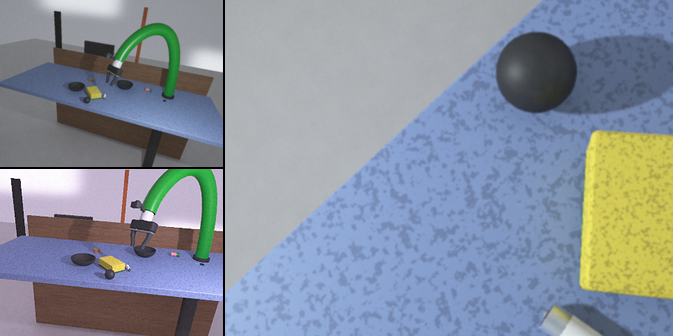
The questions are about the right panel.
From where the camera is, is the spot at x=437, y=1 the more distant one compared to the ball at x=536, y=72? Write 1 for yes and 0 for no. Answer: 1
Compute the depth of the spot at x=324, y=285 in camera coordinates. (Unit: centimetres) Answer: Roughly 29.2 centimetres.
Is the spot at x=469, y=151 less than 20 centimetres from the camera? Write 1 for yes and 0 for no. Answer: 0
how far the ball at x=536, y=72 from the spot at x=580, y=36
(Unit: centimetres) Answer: Somewhere around 6.2 centimetres.
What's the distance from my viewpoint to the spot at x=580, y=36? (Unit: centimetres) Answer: Its depth is about 30.0 centimetres.
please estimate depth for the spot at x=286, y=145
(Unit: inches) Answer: About 49.5 inches from the camera.
